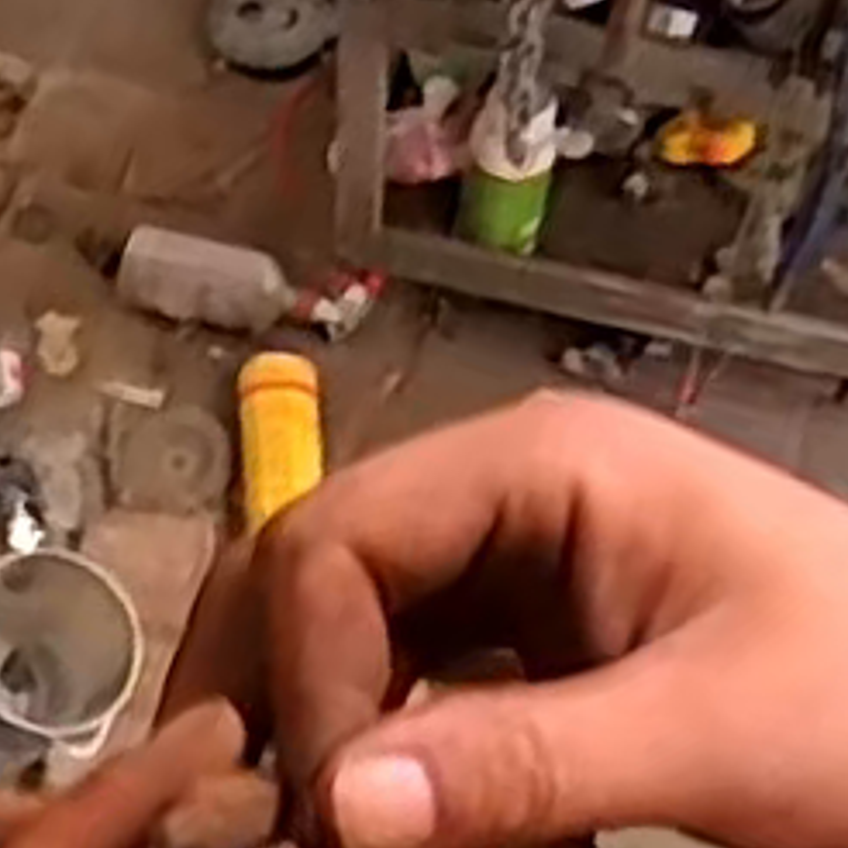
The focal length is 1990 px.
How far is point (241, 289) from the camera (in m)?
1.709
